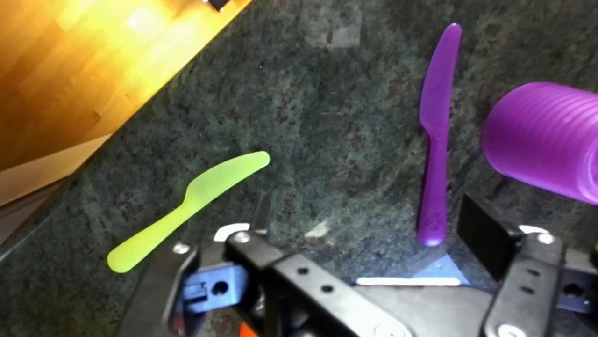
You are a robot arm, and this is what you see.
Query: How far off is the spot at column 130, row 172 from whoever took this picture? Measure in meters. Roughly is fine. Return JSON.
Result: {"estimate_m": 0.28}
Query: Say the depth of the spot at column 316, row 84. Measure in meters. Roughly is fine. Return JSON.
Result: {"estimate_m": 0.26}
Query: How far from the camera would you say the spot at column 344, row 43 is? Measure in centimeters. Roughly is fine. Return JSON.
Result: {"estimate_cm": 25}
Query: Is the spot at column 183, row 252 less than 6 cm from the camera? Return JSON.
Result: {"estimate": false}
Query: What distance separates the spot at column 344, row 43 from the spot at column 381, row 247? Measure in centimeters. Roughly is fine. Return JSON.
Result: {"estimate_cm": 17}
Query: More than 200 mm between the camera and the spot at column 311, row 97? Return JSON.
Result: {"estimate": true}
